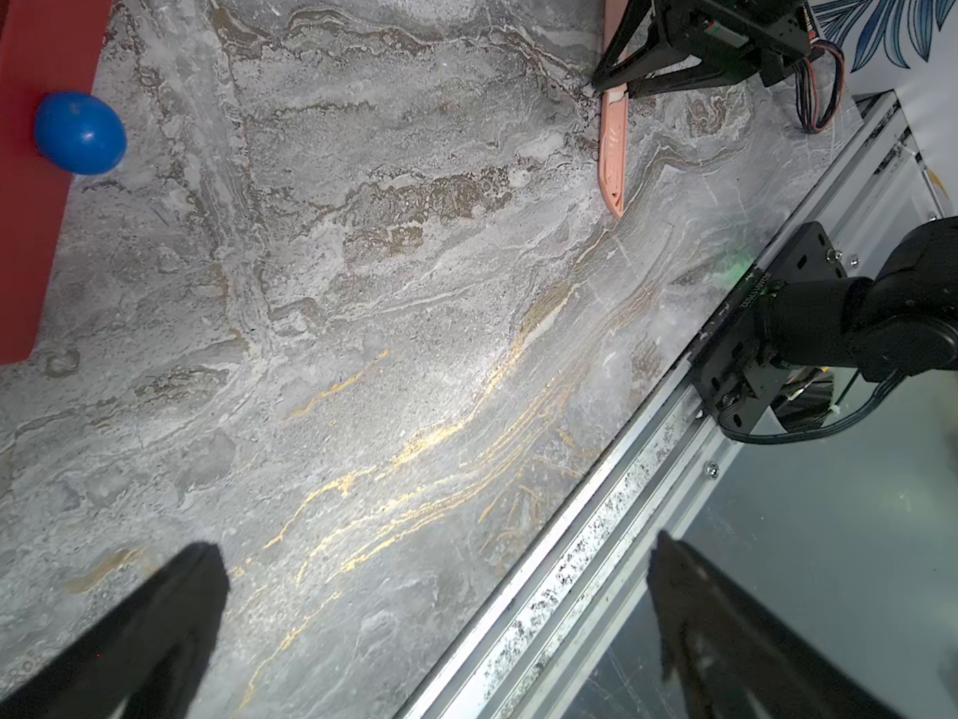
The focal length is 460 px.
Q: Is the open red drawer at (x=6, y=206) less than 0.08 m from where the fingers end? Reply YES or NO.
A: NO
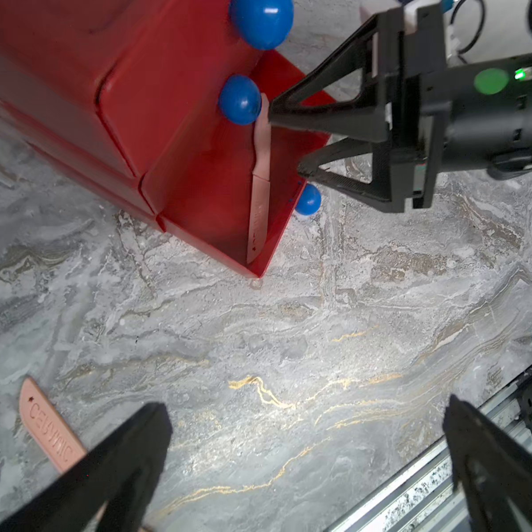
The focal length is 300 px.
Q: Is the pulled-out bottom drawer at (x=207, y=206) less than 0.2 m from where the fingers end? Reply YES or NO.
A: NO
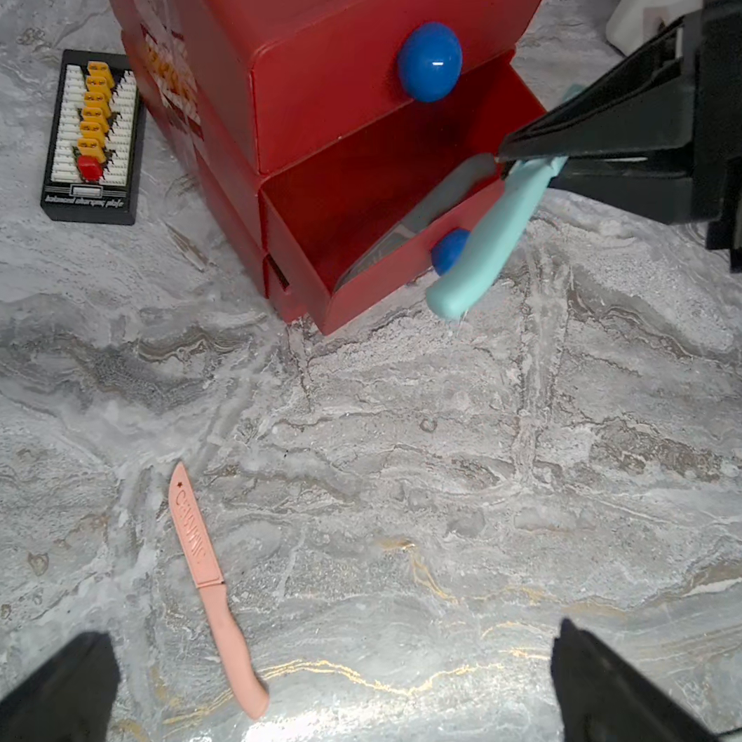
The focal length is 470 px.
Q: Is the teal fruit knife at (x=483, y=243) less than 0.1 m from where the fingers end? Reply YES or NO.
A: NO
